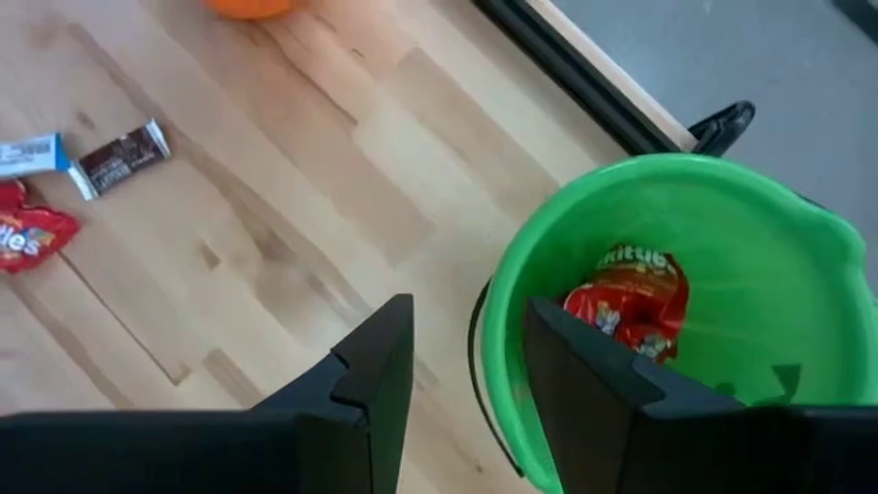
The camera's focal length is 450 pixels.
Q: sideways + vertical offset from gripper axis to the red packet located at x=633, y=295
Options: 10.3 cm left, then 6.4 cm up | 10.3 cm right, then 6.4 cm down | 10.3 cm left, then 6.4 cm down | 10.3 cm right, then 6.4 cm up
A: 10.3 cm right, then 6.4 cm down
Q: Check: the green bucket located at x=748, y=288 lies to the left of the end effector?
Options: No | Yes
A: No
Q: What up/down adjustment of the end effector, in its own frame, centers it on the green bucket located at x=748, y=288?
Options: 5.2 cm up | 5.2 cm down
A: 5.2 cm down
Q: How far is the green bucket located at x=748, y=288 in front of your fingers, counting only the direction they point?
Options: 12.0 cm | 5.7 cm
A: 12.0 cm
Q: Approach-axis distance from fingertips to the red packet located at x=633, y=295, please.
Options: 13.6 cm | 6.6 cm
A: 13.6 cm
